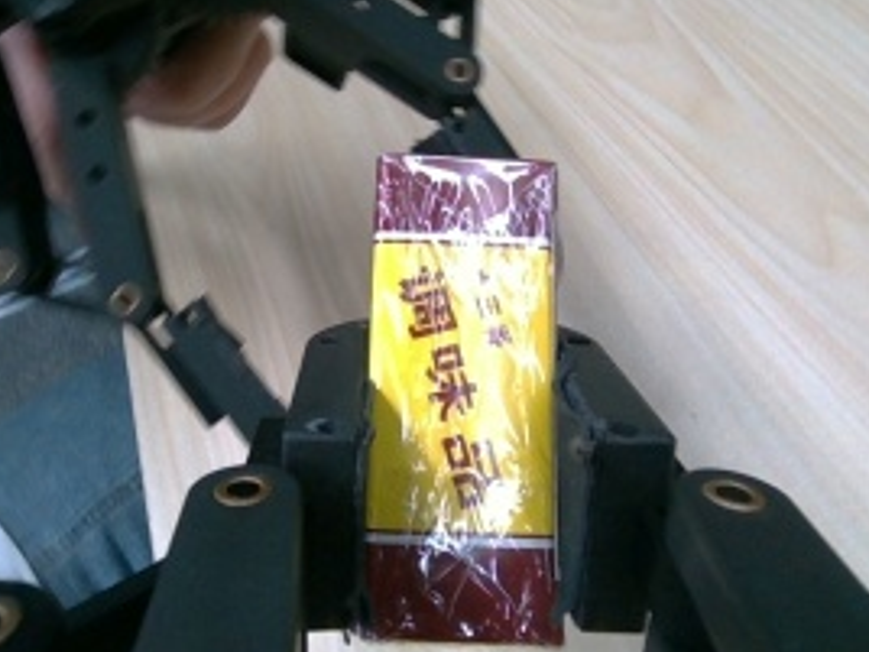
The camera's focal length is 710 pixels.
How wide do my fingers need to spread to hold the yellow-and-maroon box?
around 22 mm
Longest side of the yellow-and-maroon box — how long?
around 60 mm
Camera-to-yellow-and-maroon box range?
around 91 mm
